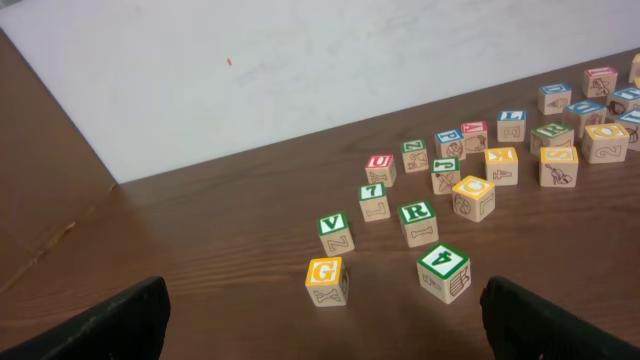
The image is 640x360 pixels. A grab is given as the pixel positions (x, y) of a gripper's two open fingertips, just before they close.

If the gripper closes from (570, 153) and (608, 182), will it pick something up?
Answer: No

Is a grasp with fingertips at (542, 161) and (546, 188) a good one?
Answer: Yes

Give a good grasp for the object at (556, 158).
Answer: [[526, 173], [588, 174]]

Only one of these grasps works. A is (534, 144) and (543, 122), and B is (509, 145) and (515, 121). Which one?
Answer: B

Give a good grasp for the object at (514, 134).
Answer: [[491, 132], [530, 136]]

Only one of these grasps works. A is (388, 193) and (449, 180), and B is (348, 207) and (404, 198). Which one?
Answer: B

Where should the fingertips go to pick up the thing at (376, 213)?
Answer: [[354, 211], [398, 203]]

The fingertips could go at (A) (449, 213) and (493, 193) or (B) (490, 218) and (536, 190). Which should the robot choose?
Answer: A

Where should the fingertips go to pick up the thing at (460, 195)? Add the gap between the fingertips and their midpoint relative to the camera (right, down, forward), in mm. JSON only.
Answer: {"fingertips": [[454, 221], [500, 193]], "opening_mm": 60, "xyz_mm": [155, 27, 323]}

